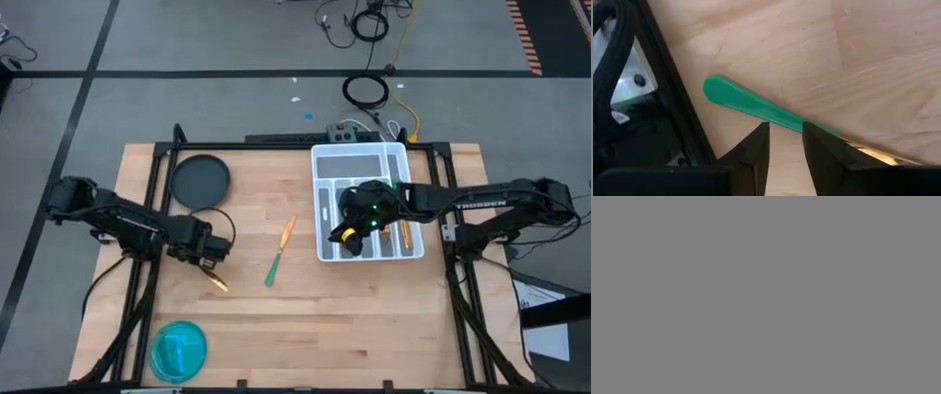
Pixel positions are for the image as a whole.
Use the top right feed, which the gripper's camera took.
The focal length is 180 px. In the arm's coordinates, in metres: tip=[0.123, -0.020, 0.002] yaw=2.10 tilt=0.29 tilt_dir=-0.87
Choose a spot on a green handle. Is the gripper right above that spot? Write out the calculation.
Green handle: at (751, 103)
Where the gripper would land: (789, 117)
Offset right in the image ≈ -0.028 m
Offset up in the image ≈ 0.007 m
Image right, in the arm's axes = (cos(yaw), sin(yaw)) = (cos(2.10), sin(2.10)) = (-0.505, 0.863)
Image up, in the arm's axes = (-sin(yaw), cos(yaw)) = (-0.863, -0.505)
Move = offset right × image right + offset up × image up = -0.028 × (-0.505, 0.863) + 0.007 × (-0.863, -0.505) = (0.008, -0.028) m
Target = tip + move = (0.123, -0.020) + (0.008, -0.028) = (0.131, -0.048) m
Length of the move = √(0.008² + (-0.028)²) = 0.029 m
Lined up (within 0.02 m)? 0.029 ≥ 0.02, so no
